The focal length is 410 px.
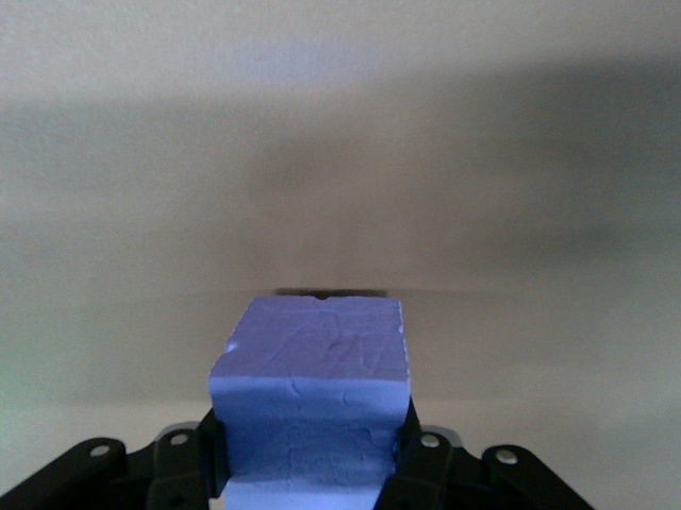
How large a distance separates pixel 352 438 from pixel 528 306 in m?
0.10

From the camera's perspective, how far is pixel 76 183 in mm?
156

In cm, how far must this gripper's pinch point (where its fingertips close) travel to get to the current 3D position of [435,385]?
6.8

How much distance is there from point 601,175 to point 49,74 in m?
0.20

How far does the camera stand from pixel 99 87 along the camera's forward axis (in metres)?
0.14

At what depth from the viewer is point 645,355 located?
0.19 m

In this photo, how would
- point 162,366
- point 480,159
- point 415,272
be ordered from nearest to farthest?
1. point 480,159
2. point 415,272
3. point 162,366

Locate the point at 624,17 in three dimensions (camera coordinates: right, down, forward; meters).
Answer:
(0.086, -0.075, 0.126)

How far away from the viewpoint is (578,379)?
0.658 feet

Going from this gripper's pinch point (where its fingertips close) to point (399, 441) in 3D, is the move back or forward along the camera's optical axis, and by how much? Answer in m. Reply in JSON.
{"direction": "back", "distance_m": 0.040}

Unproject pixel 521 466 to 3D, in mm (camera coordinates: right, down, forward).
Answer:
(44, 52, 102)

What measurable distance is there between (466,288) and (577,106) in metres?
0.08

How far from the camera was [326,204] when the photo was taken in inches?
6.24

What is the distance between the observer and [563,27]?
0.418ft

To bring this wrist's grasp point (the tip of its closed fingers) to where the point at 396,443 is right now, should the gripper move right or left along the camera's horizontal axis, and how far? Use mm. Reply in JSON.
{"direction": "right", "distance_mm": 26}

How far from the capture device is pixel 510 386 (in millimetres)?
203

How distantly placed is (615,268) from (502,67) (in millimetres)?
97

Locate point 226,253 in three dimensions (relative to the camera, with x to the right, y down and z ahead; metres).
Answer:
(-0.048, -0.003, 0.170)

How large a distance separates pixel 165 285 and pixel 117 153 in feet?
0.19

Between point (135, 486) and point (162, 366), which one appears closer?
point (135, 486)

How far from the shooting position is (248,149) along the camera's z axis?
14.8cm

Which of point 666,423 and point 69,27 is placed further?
point 666,423

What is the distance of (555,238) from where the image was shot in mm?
163

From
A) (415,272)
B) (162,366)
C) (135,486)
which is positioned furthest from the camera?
(162,366)

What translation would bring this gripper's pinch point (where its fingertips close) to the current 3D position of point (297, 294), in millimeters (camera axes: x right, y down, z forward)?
(-10, -47, 15)

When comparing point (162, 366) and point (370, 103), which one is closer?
point (370, 103)

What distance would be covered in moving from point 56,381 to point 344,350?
0.561 ft
